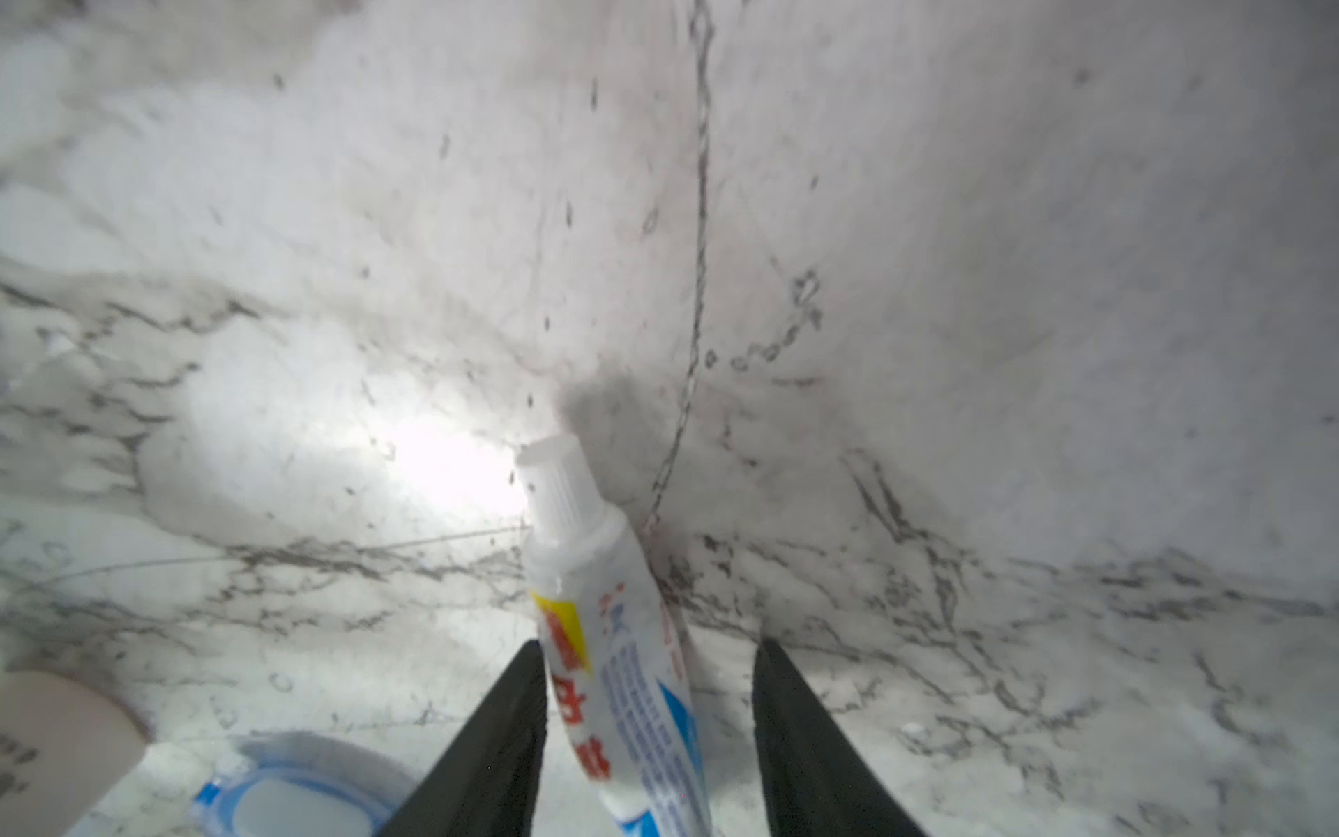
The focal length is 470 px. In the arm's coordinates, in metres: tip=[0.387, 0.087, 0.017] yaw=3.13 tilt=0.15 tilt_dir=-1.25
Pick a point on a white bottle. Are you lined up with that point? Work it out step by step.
White bottle: pixel (607, 629)
Going straight down, the gripper lands at: (655, 672)
Error right in the picture ≈ -0.008 m
Error up in the picture ≈ 0.019 m
Picture right, in the arm's axes = (cos(yaw), sin(yaw)) = (cos(3.13), sin(3.13)) = (-1.000, 0.012)
Picture up, in the arm's axes = (-sin(yaw), cos(yaw)) = (-0.012, -1.000)
Move = error right * picture right + error up * picture up = -0.008 * (-1.000, 0.012) + 0.019 * (-0.012, -1.000) = (0.008, -0.019) m
Goal = tip + move = (0.387, 0.087) + (0.008, -0.019) = (0.395, 0.068) m
Distance to move = sqrt(0.008^2 + (-0.019)^2) = 0.021 m
Lined up (within 0.02 m)? 0.021 >= 0.02, so no
